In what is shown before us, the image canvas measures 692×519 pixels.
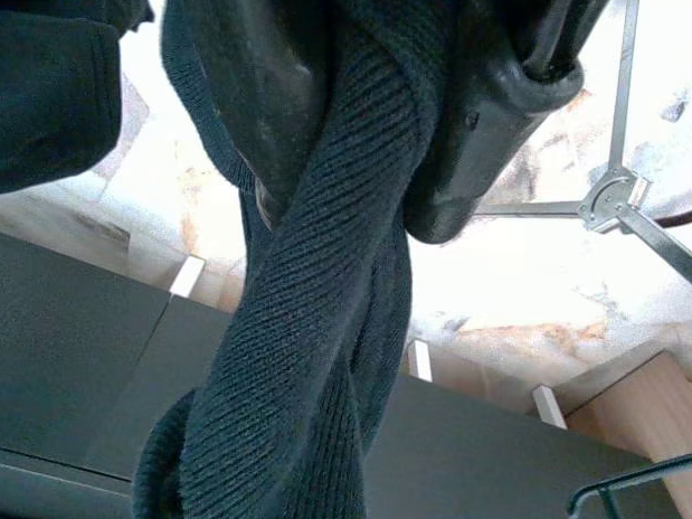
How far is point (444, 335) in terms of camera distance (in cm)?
109.6

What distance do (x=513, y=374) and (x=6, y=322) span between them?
1.091m

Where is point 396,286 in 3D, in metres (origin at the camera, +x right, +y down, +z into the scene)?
(0.011, 0.006, 0.093)

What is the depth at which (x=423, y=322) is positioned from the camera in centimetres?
107.6

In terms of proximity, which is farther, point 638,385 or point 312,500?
point 638,385

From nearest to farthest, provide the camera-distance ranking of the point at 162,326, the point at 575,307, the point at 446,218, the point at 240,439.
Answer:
1. the point at 240,439
2. the point at 446,218
3. the point at 162,326
4. the point at 575,307

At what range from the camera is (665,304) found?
1014 mm

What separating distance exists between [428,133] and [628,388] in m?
1.319

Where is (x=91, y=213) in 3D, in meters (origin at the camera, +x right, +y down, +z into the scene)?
(-0.531, -0.096, 0.924)

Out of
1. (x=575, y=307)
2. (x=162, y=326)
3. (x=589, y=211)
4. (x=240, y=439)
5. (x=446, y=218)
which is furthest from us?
(x=575, y=307)

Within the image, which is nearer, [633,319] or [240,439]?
[240,439]

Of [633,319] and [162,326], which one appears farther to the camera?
[633,319]

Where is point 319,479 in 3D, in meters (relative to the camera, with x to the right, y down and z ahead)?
(-0.004, 0.035, 0.069)

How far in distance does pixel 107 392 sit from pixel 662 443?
1149mm

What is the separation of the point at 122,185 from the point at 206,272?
0.253 metres

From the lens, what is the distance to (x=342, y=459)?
73 mm

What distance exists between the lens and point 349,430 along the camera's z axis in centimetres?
7.7

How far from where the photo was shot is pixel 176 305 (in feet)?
2.523

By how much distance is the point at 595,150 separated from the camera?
80.7cm

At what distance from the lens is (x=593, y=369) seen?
3.751 feet

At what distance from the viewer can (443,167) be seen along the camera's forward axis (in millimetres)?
67

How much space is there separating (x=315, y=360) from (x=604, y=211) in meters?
0.591

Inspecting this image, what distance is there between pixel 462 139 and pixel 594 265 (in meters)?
1.037
